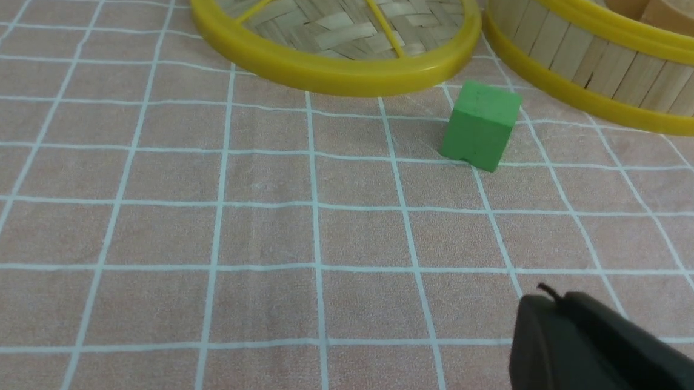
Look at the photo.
1. From where this photo was taken, how far away is the surface at [156, 191]? Roughly is fine.
~28 cm.
2. what is distance of the surface at [105, 133] to the camera
Roughly is fine.
~30 cm.
3. How far does the surface at [122, 199] lie from the point of view of this shot? Roughly is fine.
~27 cm.
4. how far away is the surface at [314, 84] from the camera in this shot
Roughly is fine.
~36 cm.
5. camera to the surface at [30, 194] longer than camera to the surface at [159, 361]?
Yes.
